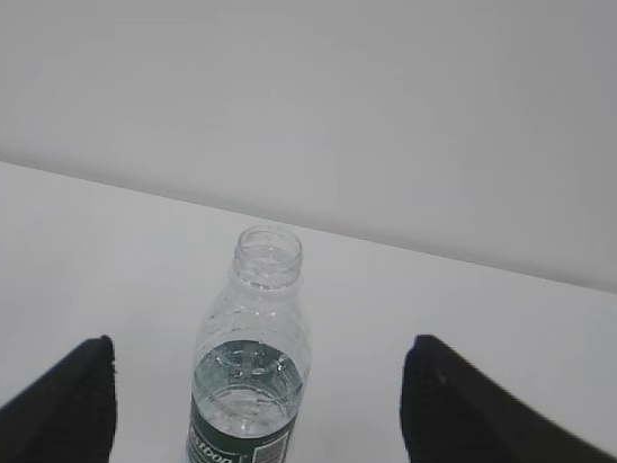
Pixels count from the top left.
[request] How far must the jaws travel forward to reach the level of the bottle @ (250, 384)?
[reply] The approach depth from the fingertips to the bottle @ (250, 384) is about 10.9 cm.
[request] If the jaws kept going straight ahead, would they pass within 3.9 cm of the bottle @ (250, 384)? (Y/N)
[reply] N
